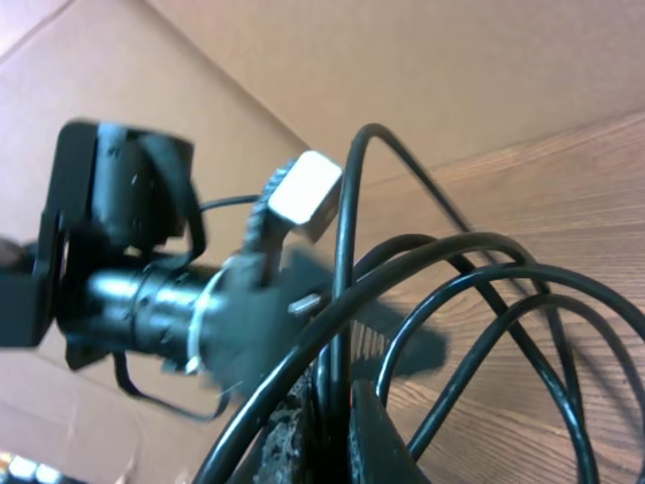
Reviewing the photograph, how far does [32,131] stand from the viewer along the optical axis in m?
0.788

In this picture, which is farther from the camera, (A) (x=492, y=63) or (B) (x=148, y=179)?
(A) (x=492, y=63)

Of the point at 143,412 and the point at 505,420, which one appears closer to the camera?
the point at 505,420

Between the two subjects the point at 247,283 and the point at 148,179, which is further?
the point at 148,179

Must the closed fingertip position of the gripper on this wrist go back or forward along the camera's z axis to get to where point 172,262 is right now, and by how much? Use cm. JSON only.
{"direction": "forward", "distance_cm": 15.6}

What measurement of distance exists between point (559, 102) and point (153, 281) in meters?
0.527

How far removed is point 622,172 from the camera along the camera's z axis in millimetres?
455

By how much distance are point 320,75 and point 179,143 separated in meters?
0.541

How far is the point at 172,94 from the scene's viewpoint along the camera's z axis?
0.908 metres

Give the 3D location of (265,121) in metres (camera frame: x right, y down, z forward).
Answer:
(-0.130, -0.276, 1.008)

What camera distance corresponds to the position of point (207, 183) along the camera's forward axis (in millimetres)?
934

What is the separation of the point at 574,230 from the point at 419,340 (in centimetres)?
37.3

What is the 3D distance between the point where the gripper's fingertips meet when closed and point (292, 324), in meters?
0.088

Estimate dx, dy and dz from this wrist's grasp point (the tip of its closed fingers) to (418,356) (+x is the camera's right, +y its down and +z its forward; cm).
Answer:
(3.6, 1.3, 8.5)

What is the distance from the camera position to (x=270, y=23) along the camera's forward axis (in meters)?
0.685

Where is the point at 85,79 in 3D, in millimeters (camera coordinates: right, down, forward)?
(-445, -305, 835)

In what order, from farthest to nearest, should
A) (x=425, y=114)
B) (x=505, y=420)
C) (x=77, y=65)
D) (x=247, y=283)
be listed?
1. (x=77, y=65)
2. (x=425, y=114)
3. (x=505, y=420)
4. (x=247, y=283)

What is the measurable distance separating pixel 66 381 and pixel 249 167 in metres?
0.538

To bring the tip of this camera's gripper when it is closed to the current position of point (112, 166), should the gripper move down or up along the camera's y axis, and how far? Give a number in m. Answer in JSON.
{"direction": "up", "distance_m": 0.074}

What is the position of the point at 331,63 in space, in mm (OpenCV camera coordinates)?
(15, -285, 695)

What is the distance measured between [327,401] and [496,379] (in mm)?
407

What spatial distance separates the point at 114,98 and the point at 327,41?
1.492 ft

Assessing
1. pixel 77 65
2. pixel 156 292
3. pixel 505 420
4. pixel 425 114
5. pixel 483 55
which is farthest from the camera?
pixel 77 65

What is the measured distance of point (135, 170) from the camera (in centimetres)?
23.4

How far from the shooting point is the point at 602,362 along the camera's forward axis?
364mm

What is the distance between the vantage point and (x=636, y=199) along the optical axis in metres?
0.424

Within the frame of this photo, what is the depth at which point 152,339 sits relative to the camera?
23.1cm
